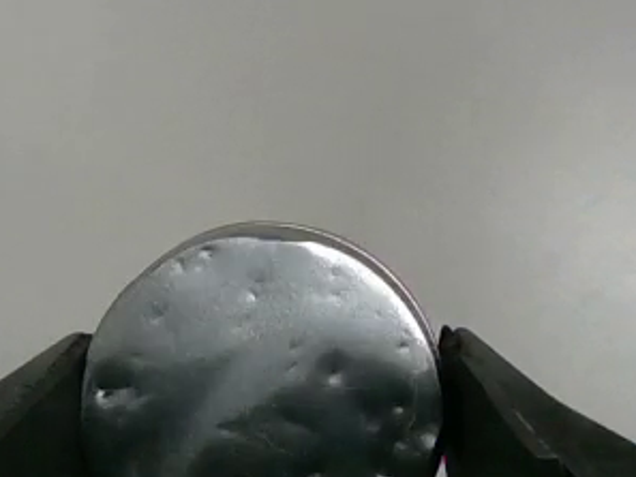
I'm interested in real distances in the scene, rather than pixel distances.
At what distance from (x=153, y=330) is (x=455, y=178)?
9.65 inches

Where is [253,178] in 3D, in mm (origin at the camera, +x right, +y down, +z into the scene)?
(-28, -26, 365)

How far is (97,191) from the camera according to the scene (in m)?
0.372

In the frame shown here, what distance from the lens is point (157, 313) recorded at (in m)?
0.129

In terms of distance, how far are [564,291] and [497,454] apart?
0.823 feet

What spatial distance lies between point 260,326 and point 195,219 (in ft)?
0.804

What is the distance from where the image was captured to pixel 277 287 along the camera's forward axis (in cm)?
12.6

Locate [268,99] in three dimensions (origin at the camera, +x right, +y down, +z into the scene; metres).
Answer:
(-0.022, -0.061, 0.370)

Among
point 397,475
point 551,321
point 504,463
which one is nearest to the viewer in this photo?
point 504,463

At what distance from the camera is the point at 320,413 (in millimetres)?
123

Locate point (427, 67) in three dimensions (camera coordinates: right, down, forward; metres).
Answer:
(0.047, -0.073, 0.364)

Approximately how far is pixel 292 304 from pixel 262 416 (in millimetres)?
17

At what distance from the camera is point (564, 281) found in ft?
1.132

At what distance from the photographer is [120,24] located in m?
0.383

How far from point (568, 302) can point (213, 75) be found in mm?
180

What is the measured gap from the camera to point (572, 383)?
33.9 cm

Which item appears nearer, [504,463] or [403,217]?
[504,463]

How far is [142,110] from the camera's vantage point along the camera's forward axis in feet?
1.232

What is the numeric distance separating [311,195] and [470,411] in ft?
0.805

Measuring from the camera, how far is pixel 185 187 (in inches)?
14.49

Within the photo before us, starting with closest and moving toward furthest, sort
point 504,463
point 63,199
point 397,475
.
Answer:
point 504,463 → point 397,475 → point 63,199

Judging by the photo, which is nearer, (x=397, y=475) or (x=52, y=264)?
(x=397, y=475)
